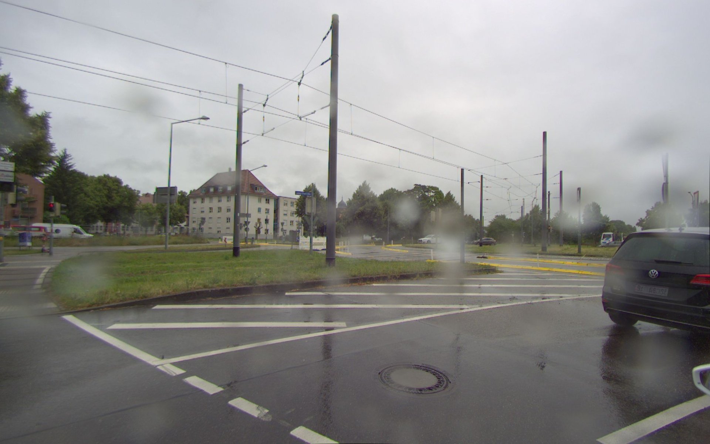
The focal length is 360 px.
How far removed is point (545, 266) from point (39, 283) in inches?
618

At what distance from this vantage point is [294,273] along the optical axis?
893cm

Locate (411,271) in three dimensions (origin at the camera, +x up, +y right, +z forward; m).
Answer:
(-1.31, 1.56, 10.64)

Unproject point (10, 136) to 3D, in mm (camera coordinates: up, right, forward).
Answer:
(5241, -21468, 22501)

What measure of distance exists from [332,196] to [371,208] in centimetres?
5902

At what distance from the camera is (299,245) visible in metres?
27.0

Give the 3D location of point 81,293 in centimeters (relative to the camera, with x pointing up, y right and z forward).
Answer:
(-118, -494, 650)

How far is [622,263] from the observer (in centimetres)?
503

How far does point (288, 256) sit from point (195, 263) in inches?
199

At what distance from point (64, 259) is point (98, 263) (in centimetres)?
246

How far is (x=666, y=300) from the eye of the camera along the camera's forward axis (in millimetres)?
4560

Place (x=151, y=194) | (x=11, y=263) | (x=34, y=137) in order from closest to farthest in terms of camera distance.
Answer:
1. (x=11, y=263)
2. (x=34, y=137)
3. (x=151, y=194)

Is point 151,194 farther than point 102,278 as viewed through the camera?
Yes

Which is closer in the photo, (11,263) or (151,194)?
(11,263)

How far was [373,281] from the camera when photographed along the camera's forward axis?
936 centimetres

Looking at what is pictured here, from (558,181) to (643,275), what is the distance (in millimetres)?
42340

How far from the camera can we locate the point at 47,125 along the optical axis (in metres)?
24.2

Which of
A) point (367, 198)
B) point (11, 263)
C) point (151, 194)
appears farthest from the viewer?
point (367, 198)

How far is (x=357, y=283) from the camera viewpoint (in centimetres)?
913

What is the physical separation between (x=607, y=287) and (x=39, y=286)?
449 inches

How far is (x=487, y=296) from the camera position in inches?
302

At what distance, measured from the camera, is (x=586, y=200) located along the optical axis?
7594cm

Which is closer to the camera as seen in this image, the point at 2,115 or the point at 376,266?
the point at 376,266
